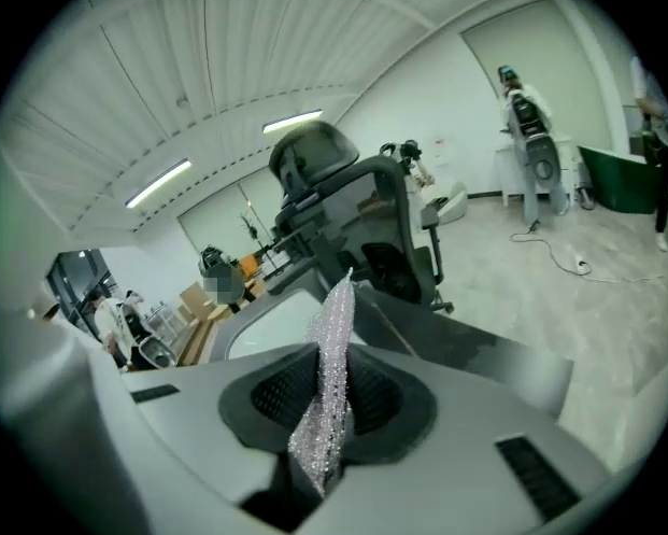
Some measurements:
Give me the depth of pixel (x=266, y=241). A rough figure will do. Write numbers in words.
three hundred ninety-five centimetres
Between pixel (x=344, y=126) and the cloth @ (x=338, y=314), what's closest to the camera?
the cloth @ (x=338, y=314)
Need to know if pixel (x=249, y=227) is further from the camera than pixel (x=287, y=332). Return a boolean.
true
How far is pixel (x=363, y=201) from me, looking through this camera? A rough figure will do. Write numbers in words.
forty-five centimetres
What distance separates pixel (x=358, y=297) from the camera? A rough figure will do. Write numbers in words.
thirty-four centimetres
